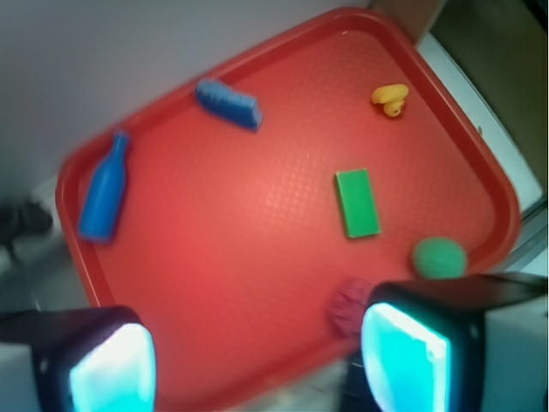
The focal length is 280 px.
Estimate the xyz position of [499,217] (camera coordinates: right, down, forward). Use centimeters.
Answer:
(24.8, 0.8, 27.5)

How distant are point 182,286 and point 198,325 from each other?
4.4 cm

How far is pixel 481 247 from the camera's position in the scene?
0.894ft

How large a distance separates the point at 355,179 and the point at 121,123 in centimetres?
27.1

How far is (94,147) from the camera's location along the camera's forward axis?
1.054ft

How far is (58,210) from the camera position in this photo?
1.025 ft

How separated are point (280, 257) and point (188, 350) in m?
0.136

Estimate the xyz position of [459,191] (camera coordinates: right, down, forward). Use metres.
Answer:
(0.208, -0.019, 0.285)

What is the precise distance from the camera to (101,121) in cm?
31.1

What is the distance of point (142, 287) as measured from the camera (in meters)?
0.301

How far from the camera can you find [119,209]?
31.5 cm

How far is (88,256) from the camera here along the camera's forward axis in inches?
11.97

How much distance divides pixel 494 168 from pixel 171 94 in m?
0.358

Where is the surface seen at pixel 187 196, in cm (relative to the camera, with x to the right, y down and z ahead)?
(-8.0, -1.4, 31.0)

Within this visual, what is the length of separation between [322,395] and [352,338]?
6.5cm

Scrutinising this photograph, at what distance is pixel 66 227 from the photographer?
307 mm

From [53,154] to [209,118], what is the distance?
0.187 m

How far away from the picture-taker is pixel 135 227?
311mm
